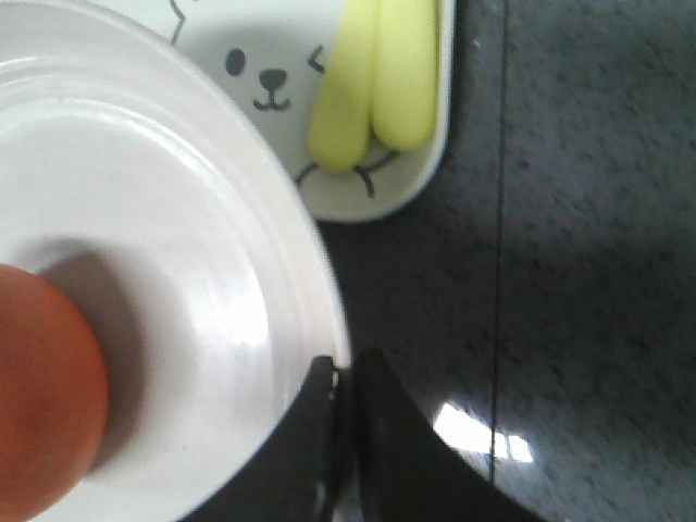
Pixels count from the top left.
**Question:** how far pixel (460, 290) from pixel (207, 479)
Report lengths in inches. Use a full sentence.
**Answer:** Taking depth into account, pixel (460, 290) and pixel (207, 479) are 4 in apart.

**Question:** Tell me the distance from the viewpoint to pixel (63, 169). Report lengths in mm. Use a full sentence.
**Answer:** Pixel (63, 169) has a depth from the camera of 146 mm.

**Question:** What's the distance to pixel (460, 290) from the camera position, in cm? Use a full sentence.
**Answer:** From the viewpoint of this photo, pixel (460, 290) is 19 cm away.

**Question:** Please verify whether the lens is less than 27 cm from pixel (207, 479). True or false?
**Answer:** true

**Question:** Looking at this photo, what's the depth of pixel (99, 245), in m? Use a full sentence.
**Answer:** Pixel (99, 245) sits 0.15 m from the camera.

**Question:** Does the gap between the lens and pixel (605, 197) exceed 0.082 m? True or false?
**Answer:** true

